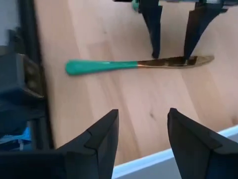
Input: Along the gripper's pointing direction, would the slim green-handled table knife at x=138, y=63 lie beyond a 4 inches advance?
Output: yes
